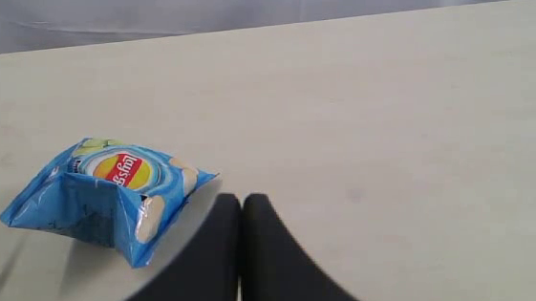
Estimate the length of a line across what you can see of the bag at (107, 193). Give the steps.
True size ≈ 7.3 cm
Edges: (92, 243), (123, 145)
Apparent size = √((123 − 92)² + (243 − 145)²) = 103 px
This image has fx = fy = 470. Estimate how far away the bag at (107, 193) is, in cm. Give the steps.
Distance = focal length × true size / apparent size = 470 × 7.3 / 103 = 33.3 cm
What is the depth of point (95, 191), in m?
0.304
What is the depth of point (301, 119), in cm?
47.1
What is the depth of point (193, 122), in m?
0.485
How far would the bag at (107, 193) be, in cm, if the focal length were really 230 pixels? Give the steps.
Distance = focal length × true size / apparent size = 230 × 7.3 / 103 = 16.3 cm
